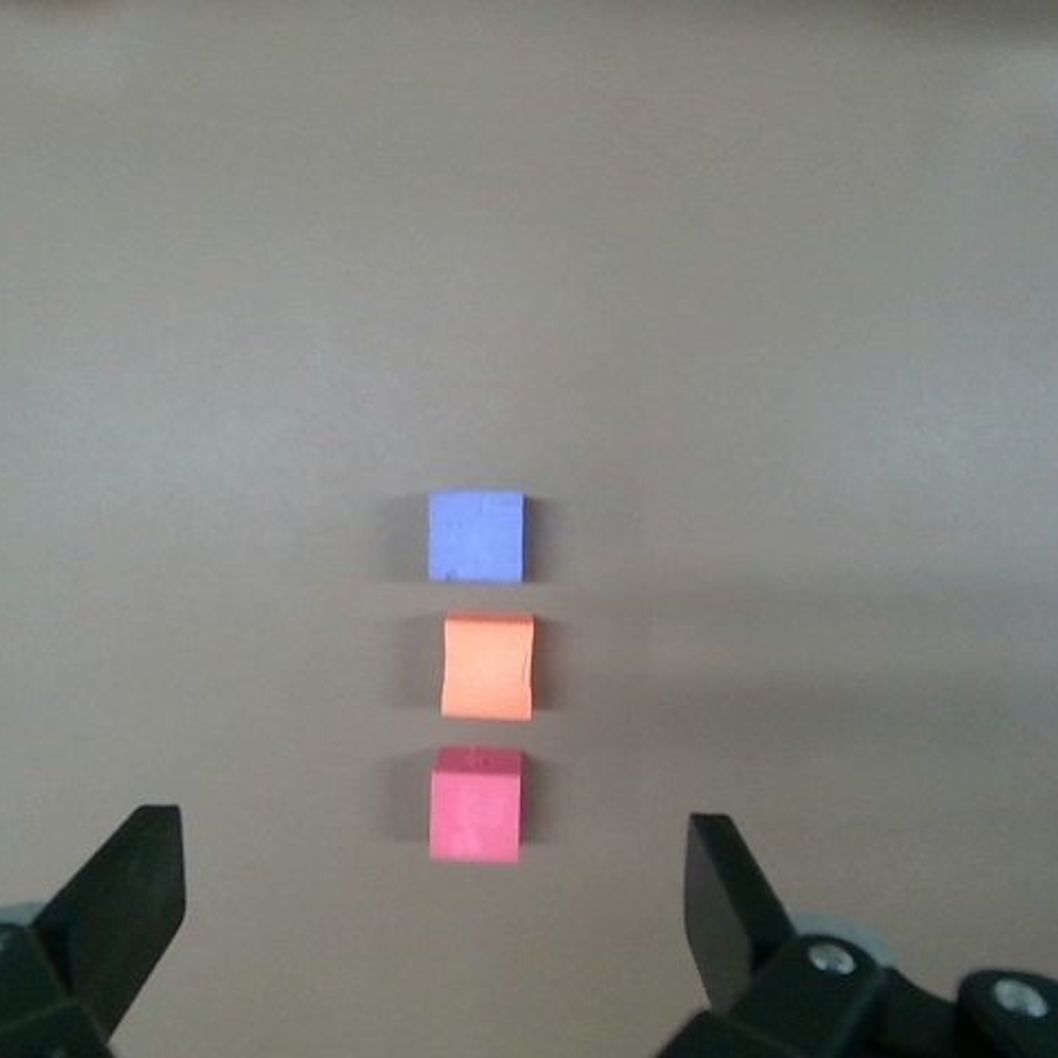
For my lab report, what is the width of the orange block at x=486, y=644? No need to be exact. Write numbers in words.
six centimetres
